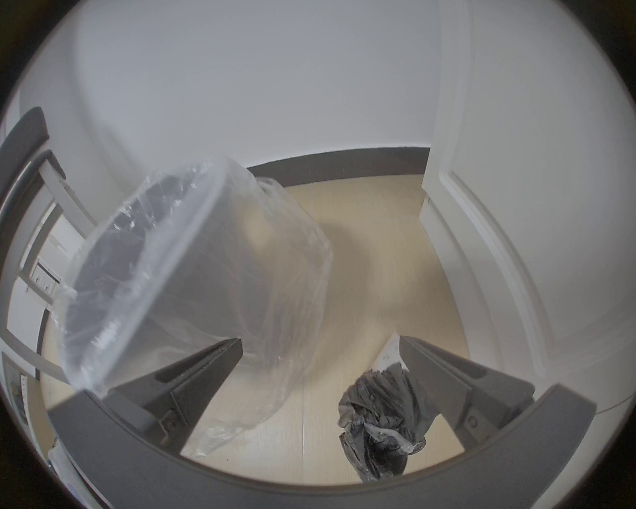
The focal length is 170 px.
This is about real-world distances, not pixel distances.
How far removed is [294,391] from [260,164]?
0.55 meters

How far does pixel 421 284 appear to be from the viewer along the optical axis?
0.909 ft

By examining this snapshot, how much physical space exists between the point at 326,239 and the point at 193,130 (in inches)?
19.59

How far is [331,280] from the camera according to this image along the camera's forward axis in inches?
12.29

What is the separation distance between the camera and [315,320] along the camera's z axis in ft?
0.89

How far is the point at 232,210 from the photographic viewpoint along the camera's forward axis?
0.10m

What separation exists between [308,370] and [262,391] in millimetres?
82

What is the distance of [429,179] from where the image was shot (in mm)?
263

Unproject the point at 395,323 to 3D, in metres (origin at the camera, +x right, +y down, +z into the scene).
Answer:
(0.123, 0.108, 0.249)

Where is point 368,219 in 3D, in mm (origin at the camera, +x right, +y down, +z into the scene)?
(117, -83, 389)

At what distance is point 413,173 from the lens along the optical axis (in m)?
0.47

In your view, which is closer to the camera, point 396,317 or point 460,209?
point 460,209

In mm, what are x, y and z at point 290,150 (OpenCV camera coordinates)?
(-80, -296, 437)

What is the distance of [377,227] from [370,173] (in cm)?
22.1

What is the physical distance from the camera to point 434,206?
10.99 inches

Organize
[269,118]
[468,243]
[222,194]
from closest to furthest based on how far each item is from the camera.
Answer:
[222,194] → [468,243] → [269,118]

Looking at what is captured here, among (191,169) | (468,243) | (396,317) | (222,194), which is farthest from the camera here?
(396,317)

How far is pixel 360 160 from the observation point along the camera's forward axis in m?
0.46

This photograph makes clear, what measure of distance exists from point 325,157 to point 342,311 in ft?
1.35

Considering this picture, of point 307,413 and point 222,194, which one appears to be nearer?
point 222,194

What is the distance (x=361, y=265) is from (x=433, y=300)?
14.4 centimetres

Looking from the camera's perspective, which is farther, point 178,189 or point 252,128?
point 252,128

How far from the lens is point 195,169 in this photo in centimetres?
12.9
